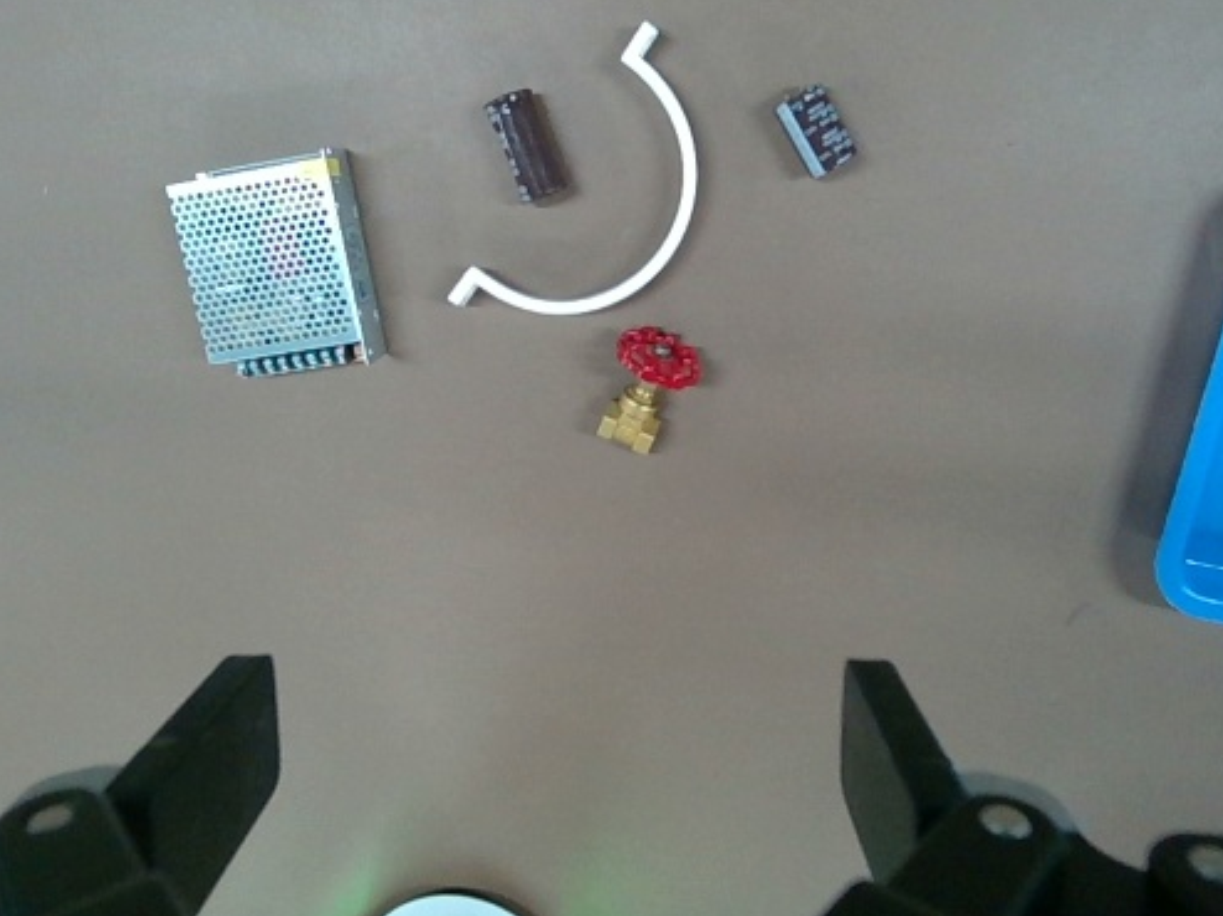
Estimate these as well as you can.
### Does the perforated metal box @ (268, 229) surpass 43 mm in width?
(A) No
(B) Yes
B

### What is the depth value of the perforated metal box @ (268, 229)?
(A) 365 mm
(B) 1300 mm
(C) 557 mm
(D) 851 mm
C

